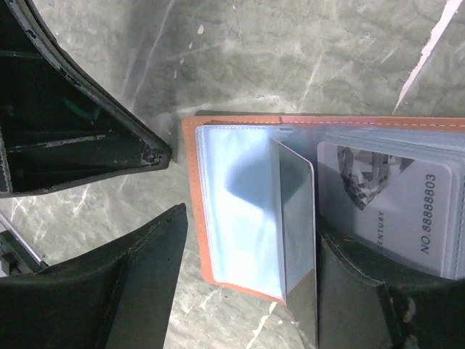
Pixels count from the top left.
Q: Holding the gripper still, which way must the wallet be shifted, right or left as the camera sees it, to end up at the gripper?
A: left
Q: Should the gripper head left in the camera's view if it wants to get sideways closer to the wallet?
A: no
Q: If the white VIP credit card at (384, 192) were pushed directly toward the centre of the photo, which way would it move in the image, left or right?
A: left
